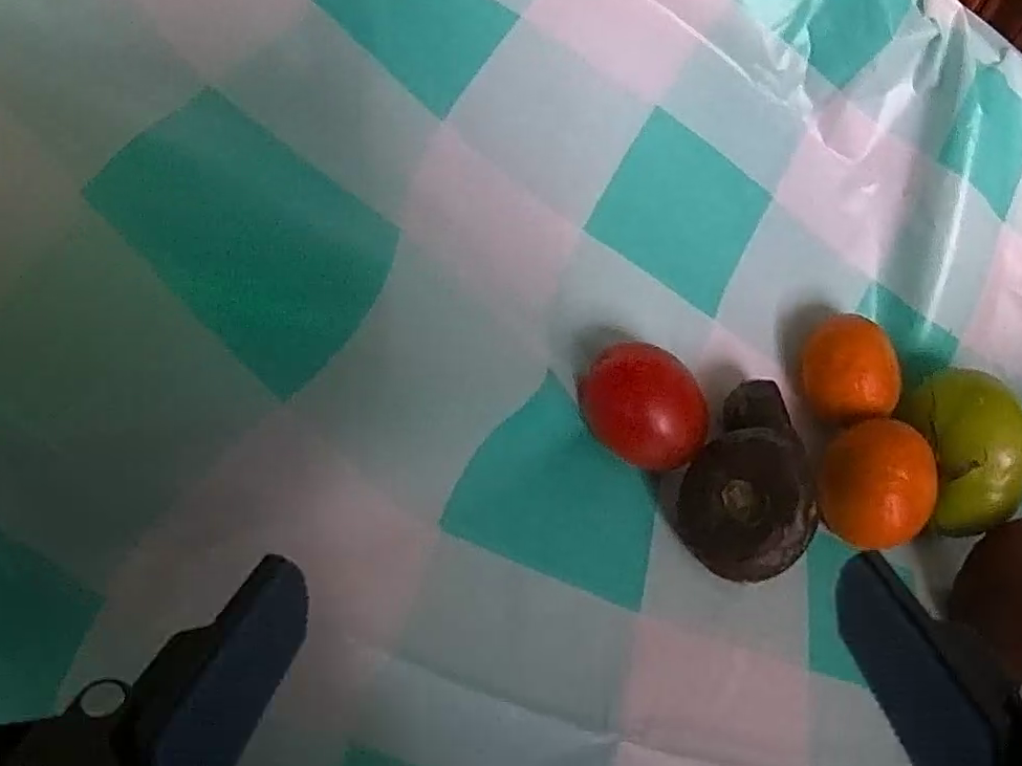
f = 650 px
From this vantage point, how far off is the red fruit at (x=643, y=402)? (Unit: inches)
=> 7.1 in
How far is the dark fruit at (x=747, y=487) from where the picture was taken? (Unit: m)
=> 0.170 m
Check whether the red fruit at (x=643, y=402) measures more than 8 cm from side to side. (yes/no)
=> No
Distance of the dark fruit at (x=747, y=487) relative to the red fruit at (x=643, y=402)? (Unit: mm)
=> 38 mm
